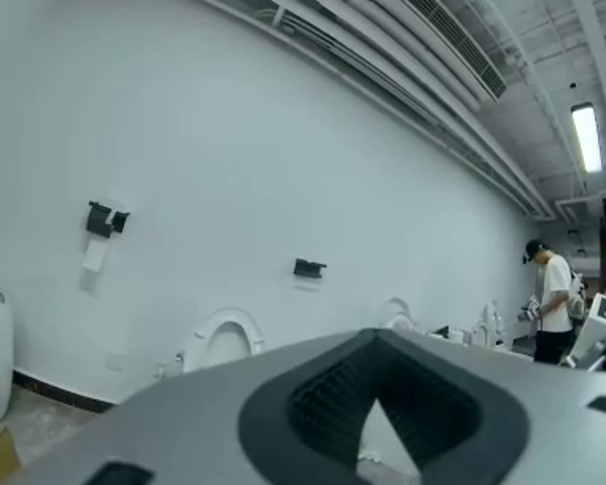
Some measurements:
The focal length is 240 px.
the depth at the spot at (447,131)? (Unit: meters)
2.058 meters
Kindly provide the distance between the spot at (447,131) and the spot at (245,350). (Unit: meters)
2.622 meters
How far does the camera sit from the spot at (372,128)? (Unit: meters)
1.789 meters
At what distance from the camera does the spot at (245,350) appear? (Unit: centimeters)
109.8 centimeters
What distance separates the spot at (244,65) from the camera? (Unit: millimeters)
1392 millimeters
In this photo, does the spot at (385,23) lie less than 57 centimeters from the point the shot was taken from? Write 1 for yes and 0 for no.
0
